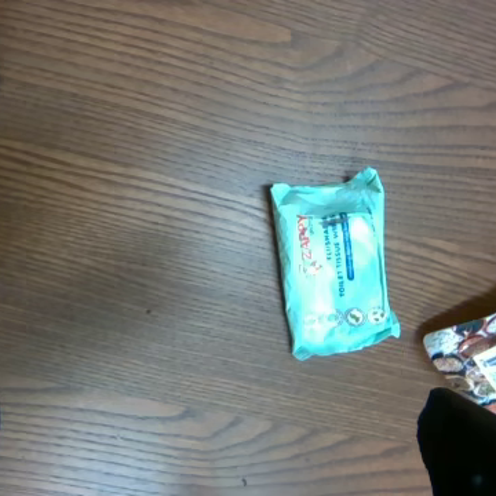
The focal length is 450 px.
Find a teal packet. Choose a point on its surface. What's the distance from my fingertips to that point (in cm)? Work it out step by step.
Where the fingertips would meet: pixel (200, 408), depth: about 9.5 cm
Teal packet: pixel (329, 215), depth: about 31.0 cm
Ahead = object depth - fingertip depth = 31.0 - 9.5 = 21.5 cm
Right of the fingertips: about 8.7 cm
Down from the fingertips: about -5.7 cm
Straight-line distance = sqrt(ahead^2 + right^2 + down^2) = sqrt(21.5^2 + 8.7^2 + (-5.7)^2) = 23.9 cm
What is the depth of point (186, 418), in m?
0.335
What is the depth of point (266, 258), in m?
0.331
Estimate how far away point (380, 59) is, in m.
0.327
